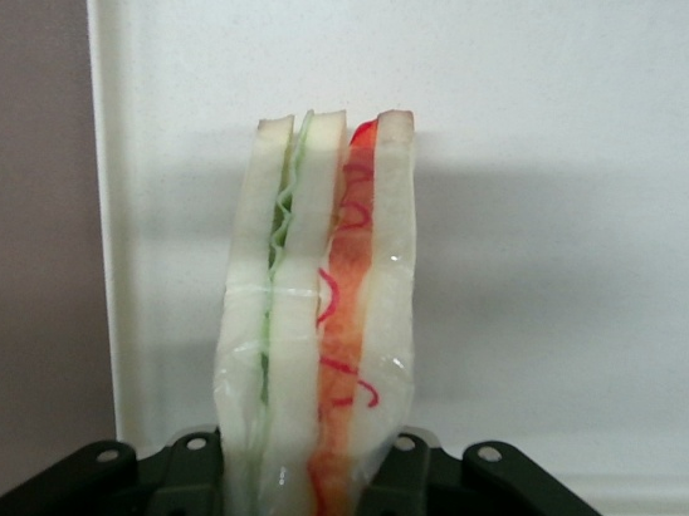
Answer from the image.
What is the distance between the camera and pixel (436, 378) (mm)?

About 228 millimetres.

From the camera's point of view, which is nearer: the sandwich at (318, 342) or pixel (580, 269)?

The sandwich at (318, 342).

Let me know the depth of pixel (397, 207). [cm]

About 14.0 centimetres.

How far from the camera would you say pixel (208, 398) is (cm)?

About 22.4 centimetres.

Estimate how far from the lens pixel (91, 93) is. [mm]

About 184 millimetres.

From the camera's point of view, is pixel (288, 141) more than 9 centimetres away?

Yep.

